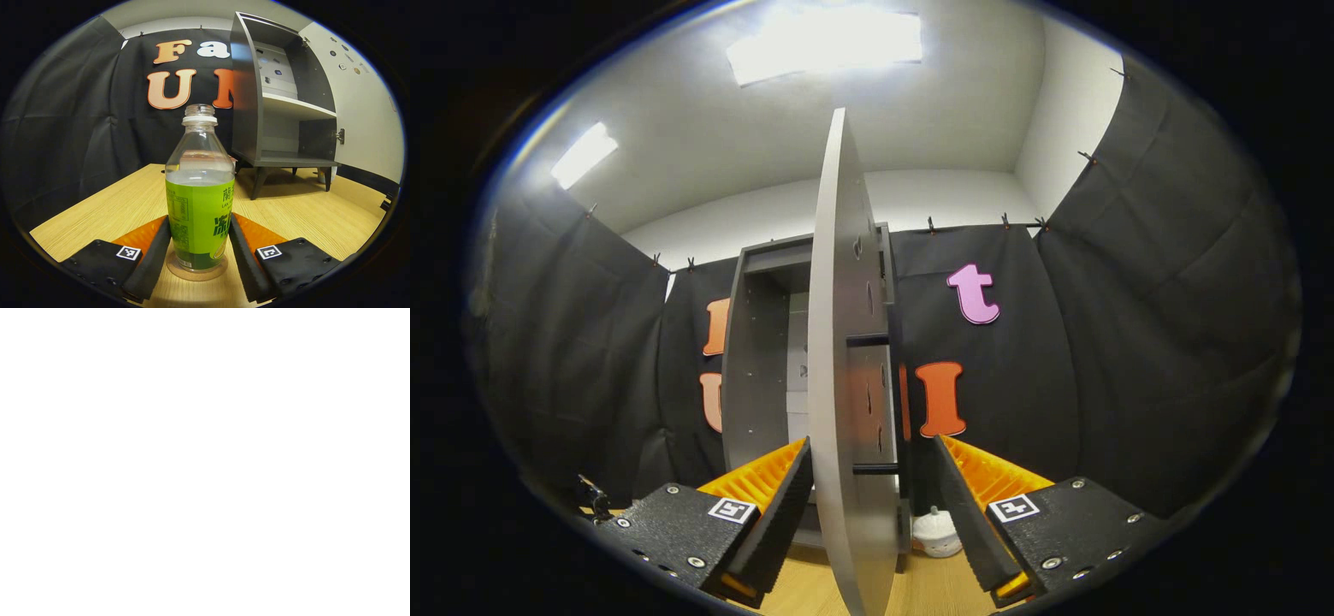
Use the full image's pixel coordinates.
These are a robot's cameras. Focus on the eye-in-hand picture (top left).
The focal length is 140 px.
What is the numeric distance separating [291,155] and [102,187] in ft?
3.17

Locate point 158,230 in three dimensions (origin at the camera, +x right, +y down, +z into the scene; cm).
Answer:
(-4.2, 7.9, 10.2)

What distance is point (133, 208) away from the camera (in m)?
0.28

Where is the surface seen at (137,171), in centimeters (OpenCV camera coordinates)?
(-32.5, 10.0, 59.5)

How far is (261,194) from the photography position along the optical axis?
0.39 meters

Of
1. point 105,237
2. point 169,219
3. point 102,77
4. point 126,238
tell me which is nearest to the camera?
point 126,238

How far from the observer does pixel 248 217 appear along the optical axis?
27.3cm

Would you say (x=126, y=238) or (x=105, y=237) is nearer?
(x=126, y=238)

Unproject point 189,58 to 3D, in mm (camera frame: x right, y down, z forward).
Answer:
(-85, -685, 662)

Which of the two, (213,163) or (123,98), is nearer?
(213,163)

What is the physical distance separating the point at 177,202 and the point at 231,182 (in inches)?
1.82

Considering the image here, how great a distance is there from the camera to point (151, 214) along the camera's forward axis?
0.27 metres

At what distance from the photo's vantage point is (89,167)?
536 millimetres

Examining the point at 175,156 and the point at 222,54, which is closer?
the point at 175,156

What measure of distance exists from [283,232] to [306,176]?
0.52 metres

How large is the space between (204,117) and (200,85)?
702mm

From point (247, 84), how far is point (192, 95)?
408mm

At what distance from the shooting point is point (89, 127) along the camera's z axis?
524 millimetres

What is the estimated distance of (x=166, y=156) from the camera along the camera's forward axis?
0.82m

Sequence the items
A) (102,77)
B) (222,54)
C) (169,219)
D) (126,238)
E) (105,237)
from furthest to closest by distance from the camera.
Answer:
(222,54) > (102,77) > (105,237) > (169,219) > (126,238)

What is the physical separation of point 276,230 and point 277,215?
67 mm

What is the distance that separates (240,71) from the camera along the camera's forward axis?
0.43 metres

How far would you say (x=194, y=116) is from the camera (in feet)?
0.38
